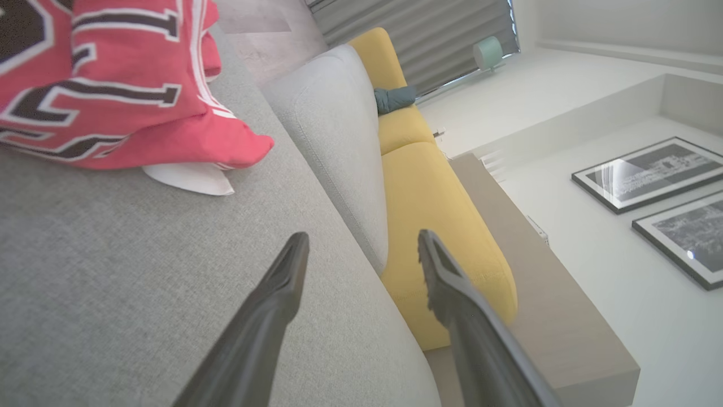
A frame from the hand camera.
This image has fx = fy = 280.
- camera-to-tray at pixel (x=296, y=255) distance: can't see any tray
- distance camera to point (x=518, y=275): 1039mm
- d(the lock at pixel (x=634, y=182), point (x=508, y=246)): no lock in view
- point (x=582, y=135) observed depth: 1900mm
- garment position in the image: (x=113, y=85)
